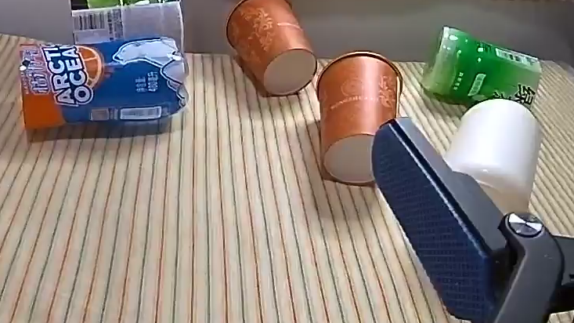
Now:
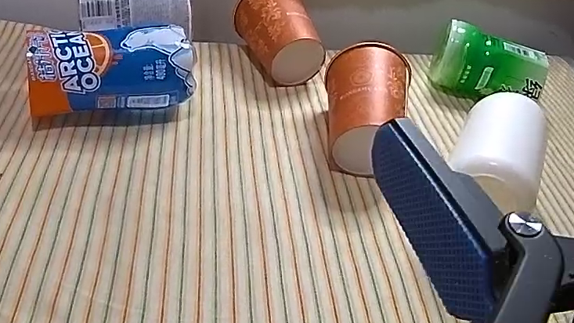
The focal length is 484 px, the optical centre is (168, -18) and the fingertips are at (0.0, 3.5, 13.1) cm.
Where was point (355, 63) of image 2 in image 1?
[347, 73]
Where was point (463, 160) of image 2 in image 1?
[457, 165]
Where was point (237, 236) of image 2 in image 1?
[230, 246]
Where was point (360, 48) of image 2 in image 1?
[351, 57]
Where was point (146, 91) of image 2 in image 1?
[139, 103]
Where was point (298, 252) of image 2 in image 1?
[291, 261]
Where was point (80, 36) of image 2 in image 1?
[72, 49]
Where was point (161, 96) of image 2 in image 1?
[154, 108]
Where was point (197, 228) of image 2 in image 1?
[191, 239]
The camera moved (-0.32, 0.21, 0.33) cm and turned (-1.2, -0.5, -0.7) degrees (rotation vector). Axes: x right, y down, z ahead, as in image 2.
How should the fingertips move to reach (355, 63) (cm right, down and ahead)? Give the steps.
Match in image 1: (347, 73)
Lens distortion: too large to triangulate
Estimated depth ≈ 34.1 cm
Right of the camera ≈ 14.1 cm
Down from the camera ≈ 6.1 cm
From the fingertips = (right, down, depth) - fingertips = (14.1, 6.1, 34.1) - (0.0, 3.5, 13.1) = (14.1, 2.6, 21.0) cm
Would the fingertips close on that exact spot? no
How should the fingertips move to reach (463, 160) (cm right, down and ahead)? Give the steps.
Match in image 1: (457, 165)
Lens distortion: too large to triangulate
Estimated depth ≈ 24.1 cm
Right of the camera ≈ 18.1 cm
Down from the camera ≈ 10.9 cm
From the fingertips = (right, down, depth) - fingertips = (18.1, 10.9, 24.1) - (0.0, 3.5, 13.1) = (18.1, 7.4, 11.0) cm
Would the fingertips close on that exact spot? no
